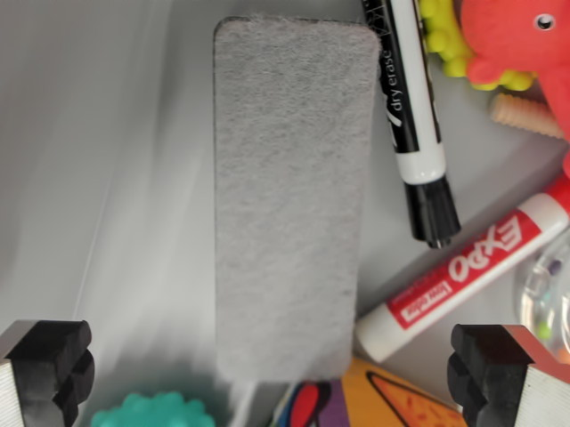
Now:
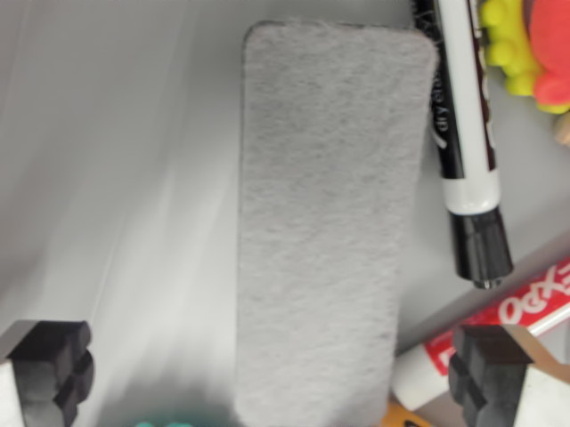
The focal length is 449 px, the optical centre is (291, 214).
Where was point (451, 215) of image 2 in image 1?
[405, 185]
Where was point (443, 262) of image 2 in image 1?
[399, 230]
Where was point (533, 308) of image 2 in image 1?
[478, 264]
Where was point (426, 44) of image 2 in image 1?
[370, 35]
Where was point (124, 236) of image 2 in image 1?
[109, 217]
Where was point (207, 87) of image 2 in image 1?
[182, 78]
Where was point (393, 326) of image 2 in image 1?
[353, 284]
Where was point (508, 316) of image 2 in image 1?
[457, 273]
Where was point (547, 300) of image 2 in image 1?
[489, 256]
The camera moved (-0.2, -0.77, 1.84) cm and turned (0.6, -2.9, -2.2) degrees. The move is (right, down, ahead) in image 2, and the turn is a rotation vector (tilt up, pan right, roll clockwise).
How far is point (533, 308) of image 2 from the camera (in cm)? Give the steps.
Same point in image 1: (478, 264)
Lens distortion: small
With the camera's turn undone = (478, 264) rotated by (-0.6, 2.9, 2.2) degrees = (503, 278)
Shift in x = 503 − 533 = -30 px
Pixels from centre = 503 − 291 = 212 px
Depth = (focal length × move right − pixels from centre × move ahead) / shift = (449 × (-0.2) − 212 × 1.84) / (-30) = (-89.8 − 390.08) / (-30) = -479.88 / (-30) = 16.0 cm
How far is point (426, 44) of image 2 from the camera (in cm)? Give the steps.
Same point in image 1: (370, 35)
Lens distortion: small
With the camera's turn undone = (370, 35) rotated by (-0.6, 2.9, 2.2) degrees = (400, 42)
Shift in x = 400 − 426 = -26 px
Pixels from centre = 400 − 291 = 109 px
Depth = (focal length × move right − pixels from centre × move ahead) / shift = (449 × (-0.2) − 109 × 1.84) / (-26) = (-89.8 − 200.56) / (-26) = -290.36 / (-26) = 11.2 cm
